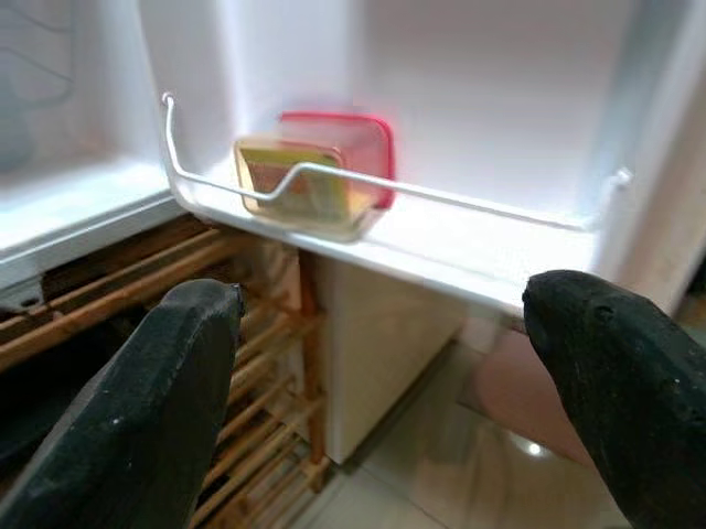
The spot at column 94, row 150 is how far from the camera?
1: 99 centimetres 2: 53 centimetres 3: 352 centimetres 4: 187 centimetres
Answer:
2
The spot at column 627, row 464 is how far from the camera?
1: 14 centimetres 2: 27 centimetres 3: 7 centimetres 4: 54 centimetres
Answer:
3
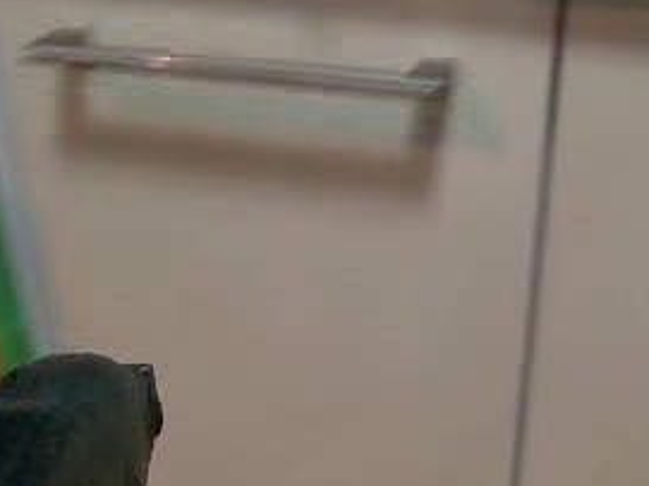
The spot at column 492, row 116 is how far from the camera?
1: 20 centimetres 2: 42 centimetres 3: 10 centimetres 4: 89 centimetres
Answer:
2
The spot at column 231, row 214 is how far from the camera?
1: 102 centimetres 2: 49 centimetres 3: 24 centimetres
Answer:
2
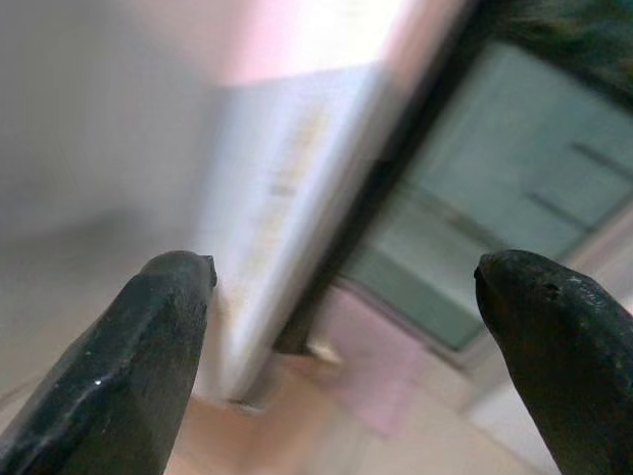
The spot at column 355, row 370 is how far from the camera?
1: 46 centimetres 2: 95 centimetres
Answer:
2
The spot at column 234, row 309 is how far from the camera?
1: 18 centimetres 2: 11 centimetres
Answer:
2
